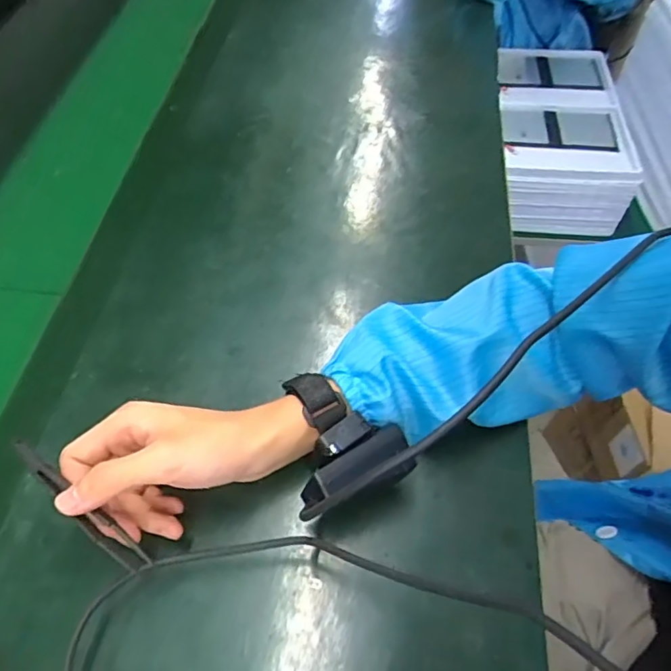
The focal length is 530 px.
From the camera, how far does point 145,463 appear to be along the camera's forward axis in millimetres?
290

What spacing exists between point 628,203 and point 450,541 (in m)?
0.623

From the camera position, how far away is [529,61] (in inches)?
34.21

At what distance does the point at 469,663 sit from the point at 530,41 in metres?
1.029

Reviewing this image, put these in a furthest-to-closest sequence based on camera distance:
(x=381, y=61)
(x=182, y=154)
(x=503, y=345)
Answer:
(x=381, y=61) → (x=182, y=154) → (x=503, y=345)

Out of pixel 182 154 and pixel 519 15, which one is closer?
pixel 182 154

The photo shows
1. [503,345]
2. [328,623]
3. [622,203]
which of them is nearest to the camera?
[328,623]

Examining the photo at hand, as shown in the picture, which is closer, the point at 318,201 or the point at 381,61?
the point at 318,201

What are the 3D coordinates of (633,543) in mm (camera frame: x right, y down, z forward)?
(282, 197, 502)

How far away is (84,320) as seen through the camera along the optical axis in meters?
0.440

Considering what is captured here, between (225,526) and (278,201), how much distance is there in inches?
12.44

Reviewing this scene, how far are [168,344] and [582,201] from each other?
62.2 cm

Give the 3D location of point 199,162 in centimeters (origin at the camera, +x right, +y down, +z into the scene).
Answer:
(-14.4, -18.3, 56.0)

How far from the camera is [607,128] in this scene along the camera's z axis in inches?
30.50

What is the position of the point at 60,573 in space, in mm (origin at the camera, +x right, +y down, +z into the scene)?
(-175, 152, 338)

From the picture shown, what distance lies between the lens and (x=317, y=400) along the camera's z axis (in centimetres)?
33.8

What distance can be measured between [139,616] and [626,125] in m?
0.866

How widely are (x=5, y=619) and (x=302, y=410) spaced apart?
218 millimetres

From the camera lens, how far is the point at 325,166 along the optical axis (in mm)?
563

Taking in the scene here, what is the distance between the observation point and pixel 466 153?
1.879ft

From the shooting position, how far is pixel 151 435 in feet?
1.012

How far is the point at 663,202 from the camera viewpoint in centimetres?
74.4

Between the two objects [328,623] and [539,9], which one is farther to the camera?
[539,9]
